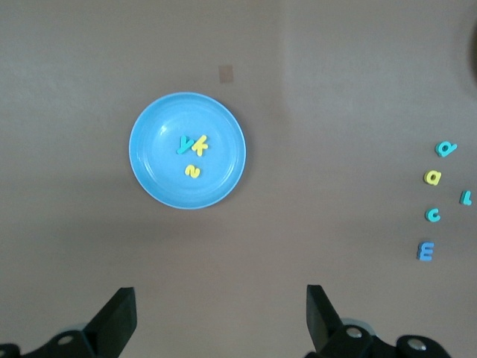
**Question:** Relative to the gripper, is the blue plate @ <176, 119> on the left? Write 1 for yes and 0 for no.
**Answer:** 1

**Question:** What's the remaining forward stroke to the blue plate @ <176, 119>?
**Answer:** 345 millimeters forward.

